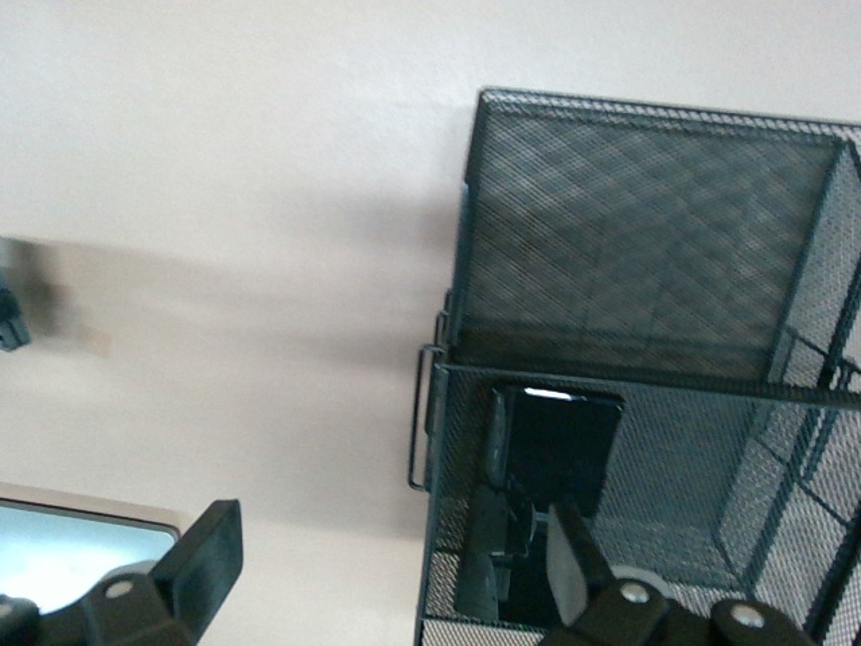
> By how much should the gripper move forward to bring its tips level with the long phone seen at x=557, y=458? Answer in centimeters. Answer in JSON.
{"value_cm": 11.7}
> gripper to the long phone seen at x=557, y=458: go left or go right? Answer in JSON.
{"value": "right"}
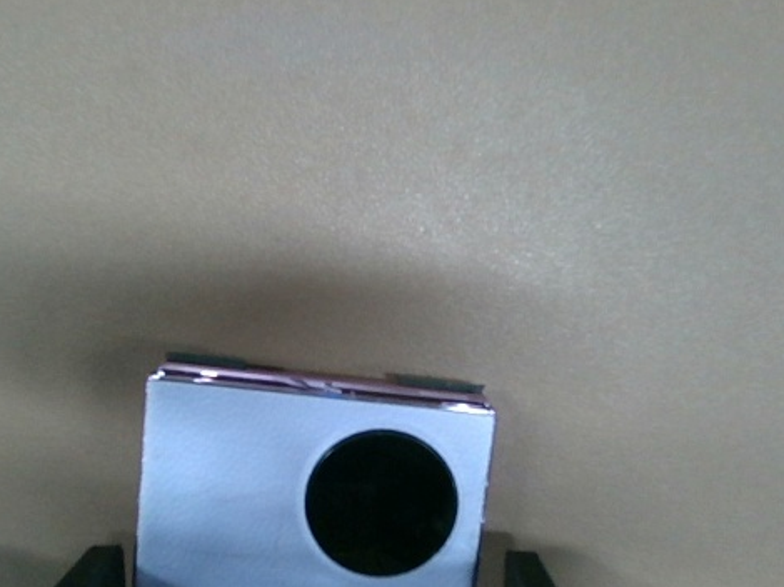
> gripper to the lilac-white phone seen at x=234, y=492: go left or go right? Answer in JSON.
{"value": "left"}
